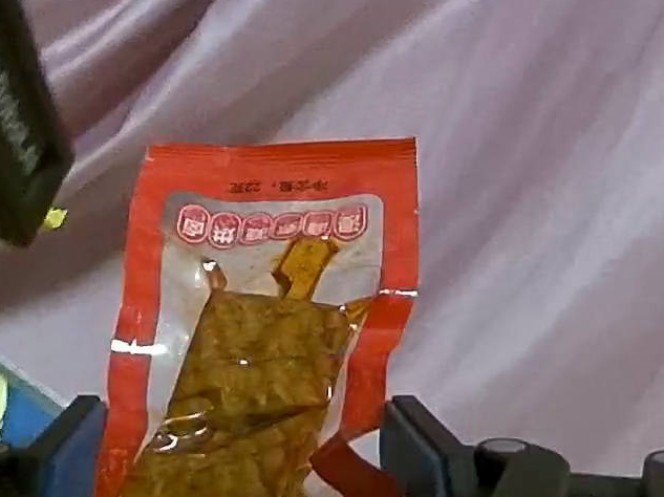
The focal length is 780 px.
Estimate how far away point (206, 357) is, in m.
0.151
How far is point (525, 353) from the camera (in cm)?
46.0
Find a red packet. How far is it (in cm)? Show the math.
Pixel: (269, 285)
Edges: (114, 338), (386, 361)
Apparent size = √((386 − 114)² + (361 − 338)²) = 273 px
Physical size ≈ 5.5 cm
Depth = focal length × physical size / apparent size = 780 × 5.5 / 273 = 15.7 cm
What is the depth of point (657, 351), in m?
0.466
